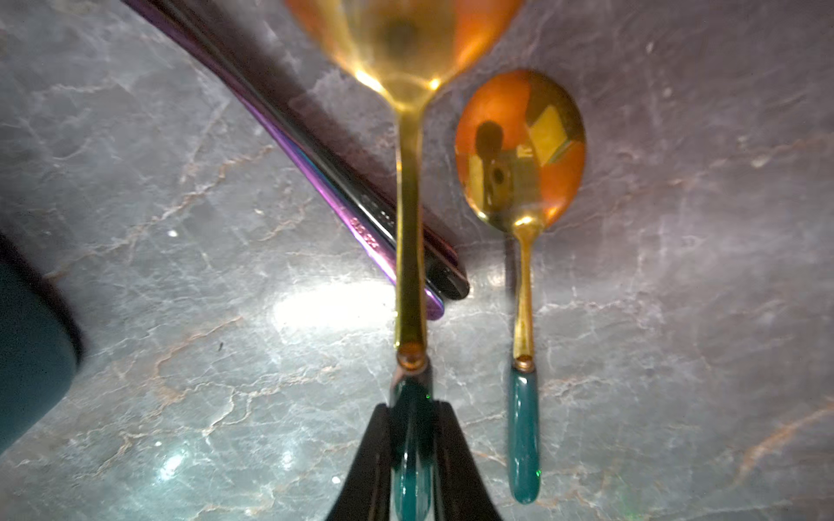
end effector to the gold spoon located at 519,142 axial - 3.3 cm
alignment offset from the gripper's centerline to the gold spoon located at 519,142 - 3.2 cm to the right, 7.7 cm up
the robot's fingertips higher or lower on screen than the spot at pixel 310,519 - higher
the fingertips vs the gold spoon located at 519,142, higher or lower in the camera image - lower
